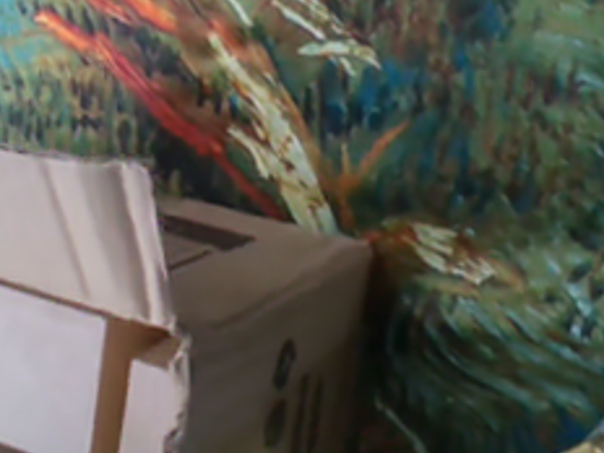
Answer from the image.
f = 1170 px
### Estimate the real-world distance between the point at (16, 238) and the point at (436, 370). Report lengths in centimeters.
Somewhere around 17.9cm.

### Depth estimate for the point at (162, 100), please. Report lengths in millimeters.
459mm.

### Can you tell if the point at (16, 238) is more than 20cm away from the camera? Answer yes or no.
yes

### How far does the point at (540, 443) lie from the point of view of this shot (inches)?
16.3in or so.

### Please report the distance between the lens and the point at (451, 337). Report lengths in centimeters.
The depth is 41.7cm.

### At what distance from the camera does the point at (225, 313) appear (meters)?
Roughly 0.330m from the viewpoint.

